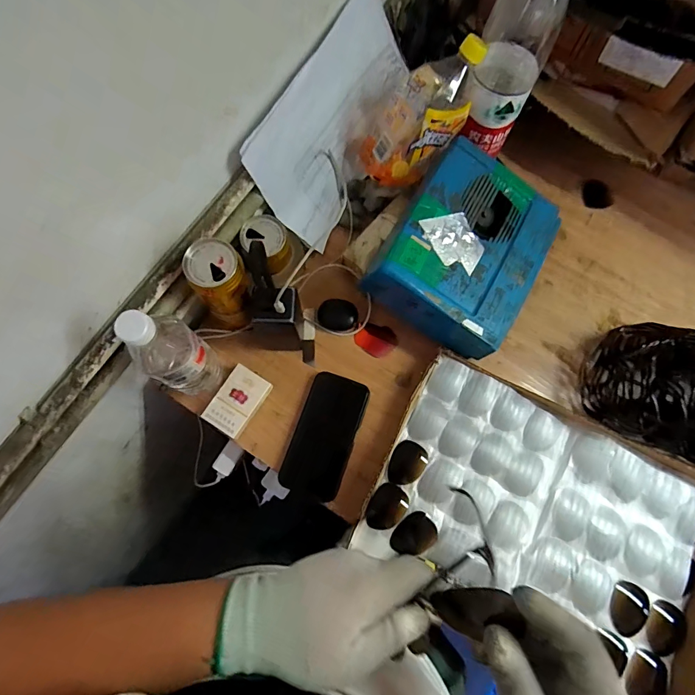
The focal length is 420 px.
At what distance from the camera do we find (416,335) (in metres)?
0.625

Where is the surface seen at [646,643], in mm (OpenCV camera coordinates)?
(370, 366, 516)

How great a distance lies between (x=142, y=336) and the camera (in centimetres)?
38.8

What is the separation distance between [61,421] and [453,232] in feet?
1.682

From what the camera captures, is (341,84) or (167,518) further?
(167,518)

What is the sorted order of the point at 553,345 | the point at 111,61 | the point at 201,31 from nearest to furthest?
the point at 111,61
the point at 201,31
the point at 553,345

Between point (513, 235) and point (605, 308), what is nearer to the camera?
point (513, 235)

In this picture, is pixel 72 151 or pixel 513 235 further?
pixel 513 235

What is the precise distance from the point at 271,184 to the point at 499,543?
550mm

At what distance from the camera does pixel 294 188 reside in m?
0.585

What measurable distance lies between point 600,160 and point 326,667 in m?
0.814

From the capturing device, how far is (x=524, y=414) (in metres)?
0.583

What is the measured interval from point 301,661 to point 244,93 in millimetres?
536

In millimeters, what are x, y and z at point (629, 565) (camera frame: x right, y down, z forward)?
(362, 279, 535)

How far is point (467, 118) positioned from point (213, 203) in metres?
0.366

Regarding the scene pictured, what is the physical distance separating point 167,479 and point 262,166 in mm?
773

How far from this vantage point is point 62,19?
11.57 inches

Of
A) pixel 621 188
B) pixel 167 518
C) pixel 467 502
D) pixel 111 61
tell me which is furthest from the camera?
pixel 167 518

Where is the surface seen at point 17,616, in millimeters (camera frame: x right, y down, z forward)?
(-228, 185, 288)

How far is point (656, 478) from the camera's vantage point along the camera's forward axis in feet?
1.845

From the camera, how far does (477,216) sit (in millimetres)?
560

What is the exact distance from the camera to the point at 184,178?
1.532 ft

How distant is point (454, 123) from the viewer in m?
0.554
